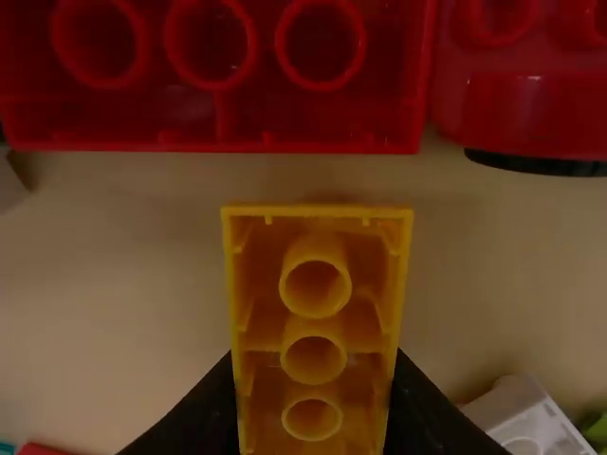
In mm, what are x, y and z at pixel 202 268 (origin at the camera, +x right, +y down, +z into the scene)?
(-28, 10, 95)

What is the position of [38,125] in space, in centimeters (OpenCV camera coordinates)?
(-4.2, -1.6, 5.6)

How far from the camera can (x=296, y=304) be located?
0.229 feet

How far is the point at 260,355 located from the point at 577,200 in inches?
3.31

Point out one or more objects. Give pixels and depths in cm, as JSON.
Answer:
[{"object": "yellow brick", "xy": [369, 332], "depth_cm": 7.4}, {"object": "red hollow brick", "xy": [218, 105], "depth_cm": 5.7}, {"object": "white block", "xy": [532, 423], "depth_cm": 9.7}]

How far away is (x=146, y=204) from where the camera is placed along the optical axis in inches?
3.49

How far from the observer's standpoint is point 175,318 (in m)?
0.100

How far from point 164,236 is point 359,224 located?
49 mm

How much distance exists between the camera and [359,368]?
7.9 cm

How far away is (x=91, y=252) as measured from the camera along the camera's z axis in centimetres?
9.3

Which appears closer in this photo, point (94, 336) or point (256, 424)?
point (256, 424)

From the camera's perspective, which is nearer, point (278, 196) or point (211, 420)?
point (211, 420)

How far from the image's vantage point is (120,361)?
105 mm

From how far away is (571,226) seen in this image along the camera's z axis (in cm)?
9.2

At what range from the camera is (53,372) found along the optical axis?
4.16 inches

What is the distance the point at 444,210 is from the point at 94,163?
84 mm

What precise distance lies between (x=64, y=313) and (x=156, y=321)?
0.024m
